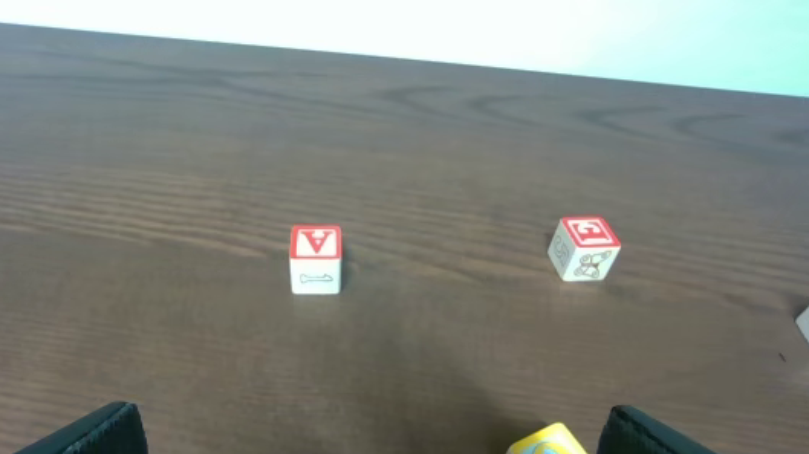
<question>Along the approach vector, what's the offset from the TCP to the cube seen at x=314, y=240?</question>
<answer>8 inches</answer>
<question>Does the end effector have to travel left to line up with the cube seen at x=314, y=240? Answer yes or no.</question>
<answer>yes</answer>
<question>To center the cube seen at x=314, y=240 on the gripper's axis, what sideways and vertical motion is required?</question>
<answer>left 1 inch, down 2 inches</answer>
